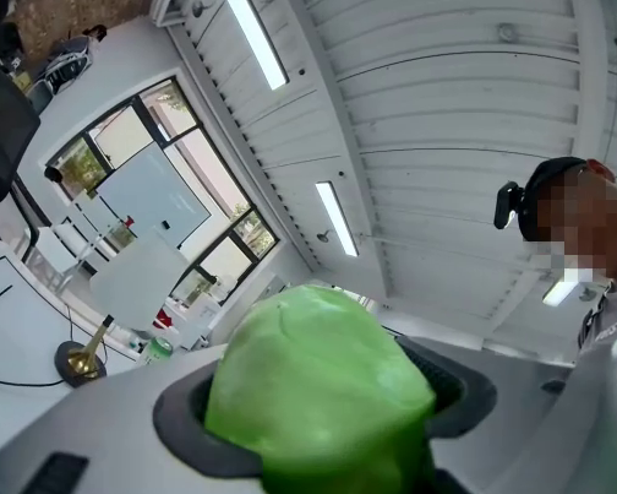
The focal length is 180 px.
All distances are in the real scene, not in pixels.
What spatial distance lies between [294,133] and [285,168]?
0.647 meters

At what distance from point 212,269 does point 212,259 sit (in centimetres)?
18.2

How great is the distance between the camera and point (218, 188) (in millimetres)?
2989

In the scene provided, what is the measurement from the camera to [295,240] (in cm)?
391.2

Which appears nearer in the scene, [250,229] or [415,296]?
[415,296]

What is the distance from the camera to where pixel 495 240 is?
137.1 centimetres

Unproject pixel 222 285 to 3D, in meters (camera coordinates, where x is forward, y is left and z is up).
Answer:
(2.602, 1.287, -0.557)

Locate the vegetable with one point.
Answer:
(316, 411)

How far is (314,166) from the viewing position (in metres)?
2.285

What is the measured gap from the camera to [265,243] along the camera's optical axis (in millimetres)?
3824

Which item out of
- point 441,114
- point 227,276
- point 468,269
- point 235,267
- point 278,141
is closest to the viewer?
point 441,114

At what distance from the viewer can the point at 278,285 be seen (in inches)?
130.66

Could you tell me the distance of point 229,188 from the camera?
3.125 metres

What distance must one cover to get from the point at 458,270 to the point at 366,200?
1.538 metres

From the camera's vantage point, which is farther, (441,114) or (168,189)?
(168,189)

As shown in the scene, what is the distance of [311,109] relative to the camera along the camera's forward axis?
1682 millimetres

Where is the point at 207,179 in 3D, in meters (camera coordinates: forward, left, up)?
(2.829, 1.698, 1.126)

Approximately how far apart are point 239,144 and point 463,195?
305.7 cm
